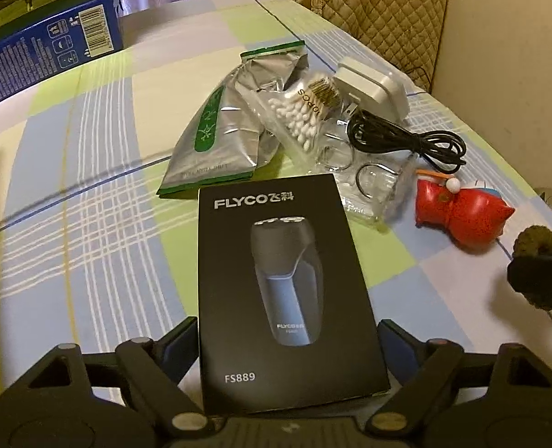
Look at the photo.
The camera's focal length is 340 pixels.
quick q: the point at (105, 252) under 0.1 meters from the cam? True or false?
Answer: false
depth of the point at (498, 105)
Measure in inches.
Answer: It's about 26.6 inches away.
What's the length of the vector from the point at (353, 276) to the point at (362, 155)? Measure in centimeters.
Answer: About 11.6 centimeters apart.
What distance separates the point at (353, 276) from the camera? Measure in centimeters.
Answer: Around 14.8 centimeters.
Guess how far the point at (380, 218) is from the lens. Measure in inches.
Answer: Close to 9.1 inches.
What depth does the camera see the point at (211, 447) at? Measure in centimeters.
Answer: The camera is 5.1 centimeters from the point at (211, 447).
